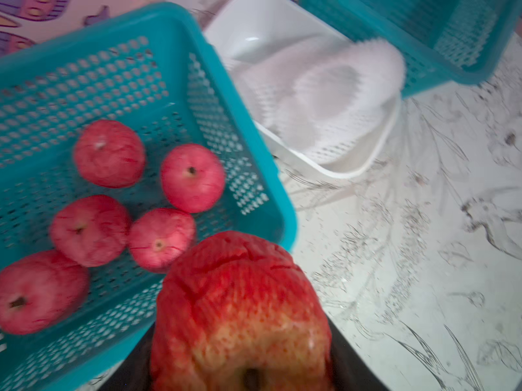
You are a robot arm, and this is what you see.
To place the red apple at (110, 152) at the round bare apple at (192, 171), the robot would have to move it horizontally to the right in the image.
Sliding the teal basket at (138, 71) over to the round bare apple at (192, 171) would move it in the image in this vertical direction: down.
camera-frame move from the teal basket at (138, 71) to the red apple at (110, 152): 0.016 metres to the left, 0.092 metres down and 0.028 metres back
